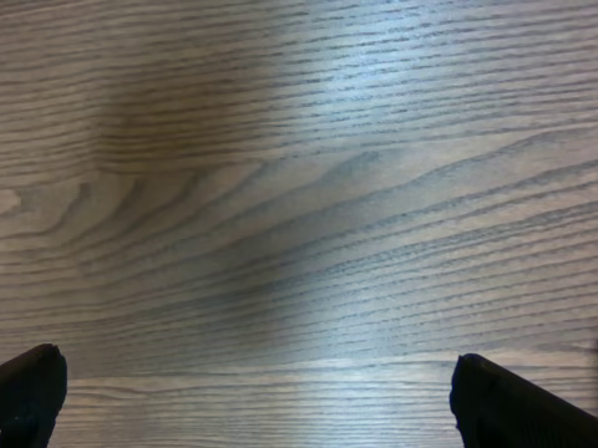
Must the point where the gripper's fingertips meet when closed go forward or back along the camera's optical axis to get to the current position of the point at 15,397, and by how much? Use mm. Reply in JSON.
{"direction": "back", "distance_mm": 23}

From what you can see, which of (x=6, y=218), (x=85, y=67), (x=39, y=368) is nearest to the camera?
(x=39, y=368)

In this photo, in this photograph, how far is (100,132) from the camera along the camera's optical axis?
0.191 meters

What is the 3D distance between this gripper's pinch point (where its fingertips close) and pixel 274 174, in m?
0.121

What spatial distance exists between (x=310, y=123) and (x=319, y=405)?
0.168m

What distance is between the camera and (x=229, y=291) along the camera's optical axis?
22.1cm

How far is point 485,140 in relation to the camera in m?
0.199

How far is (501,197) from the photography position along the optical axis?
20.9cm

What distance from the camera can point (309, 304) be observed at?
22.5 cm

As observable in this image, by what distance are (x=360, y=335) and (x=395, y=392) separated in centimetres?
4.6

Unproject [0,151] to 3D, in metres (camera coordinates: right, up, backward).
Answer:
(-0.152, 0.037, -0.191)

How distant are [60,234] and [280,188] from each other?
0.399 ft

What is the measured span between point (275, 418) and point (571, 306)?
0.180m

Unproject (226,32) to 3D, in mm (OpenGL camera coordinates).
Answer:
(-33, 86, -179)

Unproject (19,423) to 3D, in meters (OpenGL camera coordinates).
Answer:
(-0.056, -0.040, -0.076)

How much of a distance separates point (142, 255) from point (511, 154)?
19.3 centimetres

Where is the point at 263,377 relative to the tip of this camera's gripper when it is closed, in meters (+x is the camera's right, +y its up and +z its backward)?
(-0.012, -0.058, -0.146)

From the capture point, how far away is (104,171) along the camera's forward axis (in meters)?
0.197

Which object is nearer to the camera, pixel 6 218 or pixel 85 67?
pixel 85 67

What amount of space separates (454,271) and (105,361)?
207 mm

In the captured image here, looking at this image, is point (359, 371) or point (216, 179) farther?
point (359, 371)

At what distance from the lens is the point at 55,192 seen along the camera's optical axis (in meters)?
0.199

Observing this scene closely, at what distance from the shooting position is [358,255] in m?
0.217

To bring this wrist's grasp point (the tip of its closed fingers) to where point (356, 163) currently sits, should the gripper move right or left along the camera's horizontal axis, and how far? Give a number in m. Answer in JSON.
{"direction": "right", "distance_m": 0.037}

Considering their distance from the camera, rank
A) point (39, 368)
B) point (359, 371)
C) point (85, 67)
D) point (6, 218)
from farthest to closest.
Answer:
point (359, 371) > point (6, 218) > point (85, 67) > point (39, 368)

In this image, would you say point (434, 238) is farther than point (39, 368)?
Yes

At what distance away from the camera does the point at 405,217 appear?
0.211 meters
